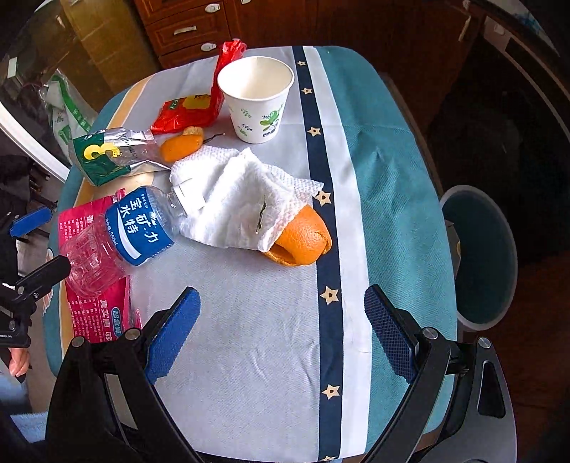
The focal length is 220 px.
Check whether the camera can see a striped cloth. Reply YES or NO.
YES
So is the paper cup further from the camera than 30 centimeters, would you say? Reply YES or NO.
NO
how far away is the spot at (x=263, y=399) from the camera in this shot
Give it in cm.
15.2 centimeters
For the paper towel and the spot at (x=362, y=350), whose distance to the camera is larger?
the paper towel
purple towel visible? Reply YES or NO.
NO
